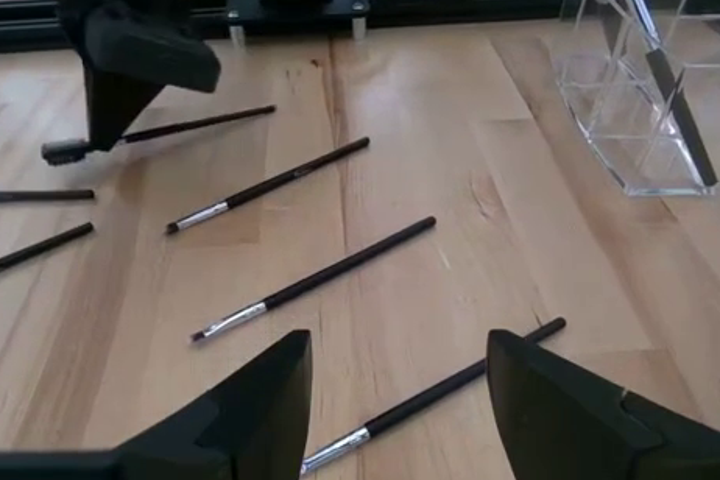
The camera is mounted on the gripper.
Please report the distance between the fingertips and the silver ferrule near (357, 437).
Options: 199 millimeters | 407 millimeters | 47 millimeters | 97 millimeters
97 millimeters
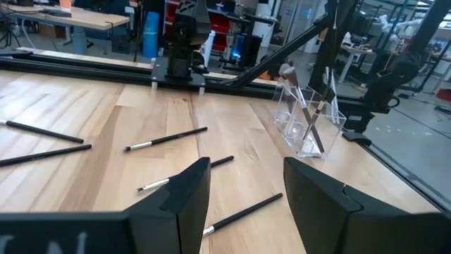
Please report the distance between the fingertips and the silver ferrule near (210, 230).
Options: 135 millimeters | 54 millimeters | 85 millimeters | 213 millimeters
135 millimeters
